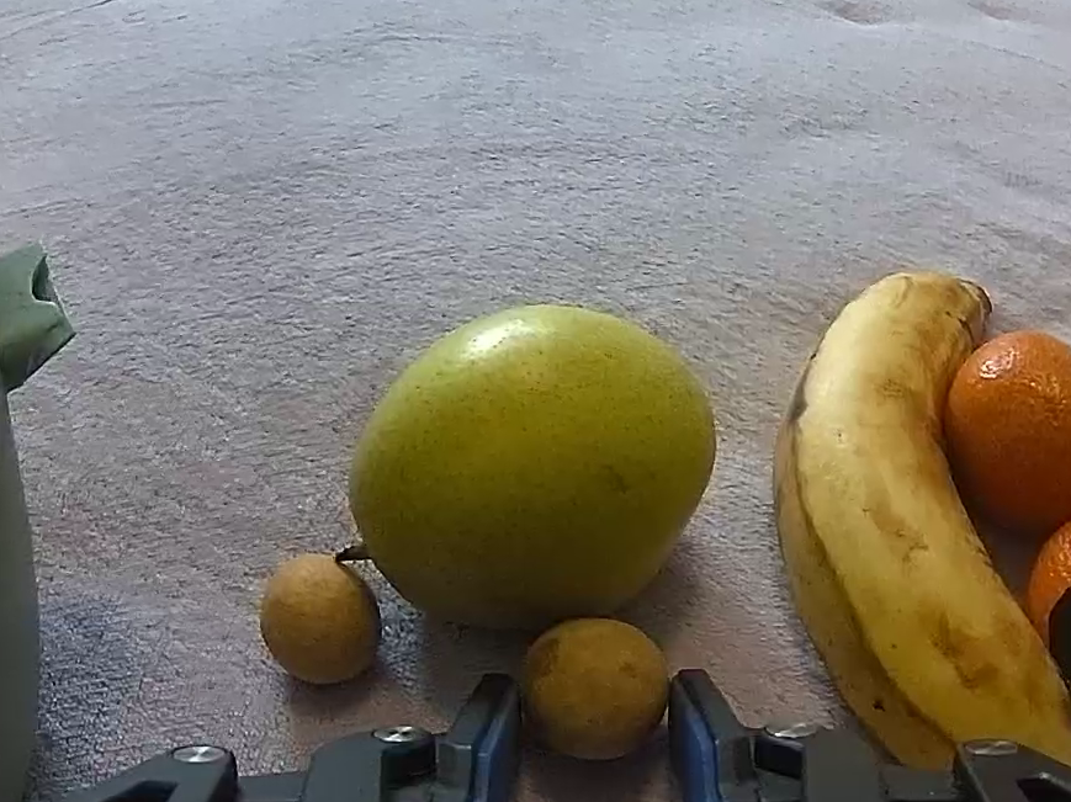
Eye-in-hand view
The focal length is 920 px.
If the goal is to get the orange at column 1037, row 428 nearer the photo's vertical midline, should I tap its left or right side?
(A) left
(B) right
(B) right
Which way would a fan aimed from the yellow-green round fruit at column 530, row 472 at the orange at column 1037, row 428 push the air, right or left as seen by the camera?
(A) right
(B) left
(A) right
